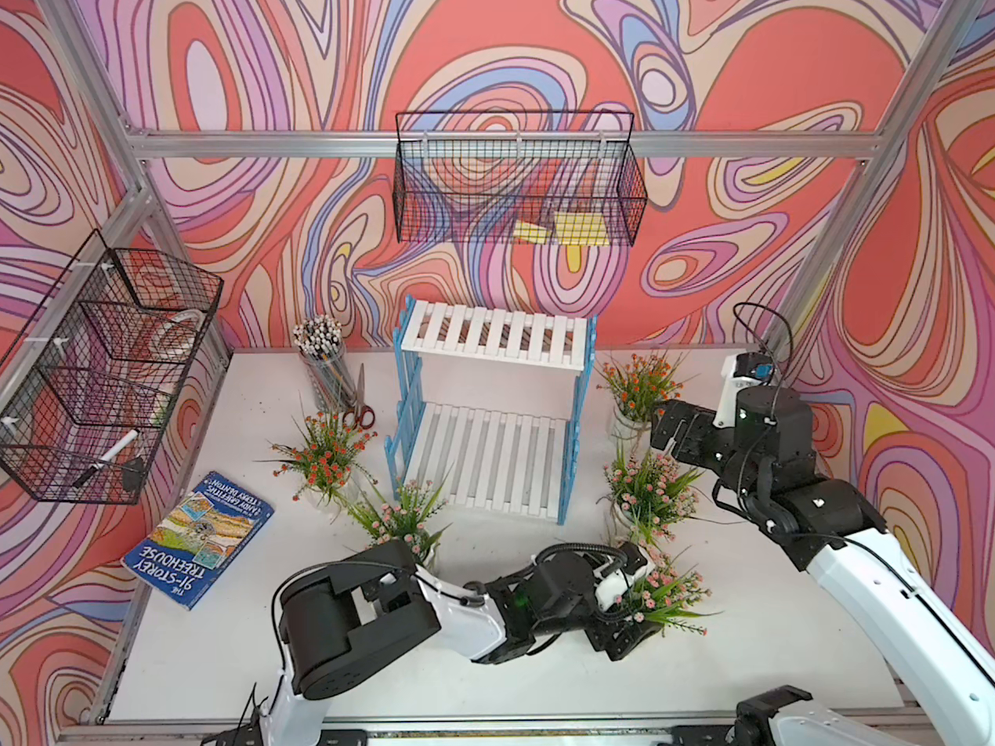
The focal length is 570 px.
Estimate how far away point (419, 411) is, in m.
1.10
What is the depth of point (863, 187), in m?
0.96
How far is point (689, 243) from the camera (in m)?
1.09
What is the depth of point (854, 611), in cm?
49.3
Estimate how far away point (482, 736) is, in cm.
77.5
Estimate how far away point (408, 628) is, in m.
0.49
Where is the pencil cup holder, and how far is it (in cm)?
(317, 338), 98.6 cm
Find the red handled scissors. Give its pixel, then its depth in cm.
(362, 416), 111.1 cm
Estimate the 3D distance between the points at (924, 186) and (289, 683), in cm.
107.4
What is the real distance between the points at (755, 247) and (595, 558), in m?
0.70
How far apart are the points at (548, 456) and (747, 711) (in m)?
0.49
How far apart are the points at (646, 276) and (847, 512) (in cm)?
72.0
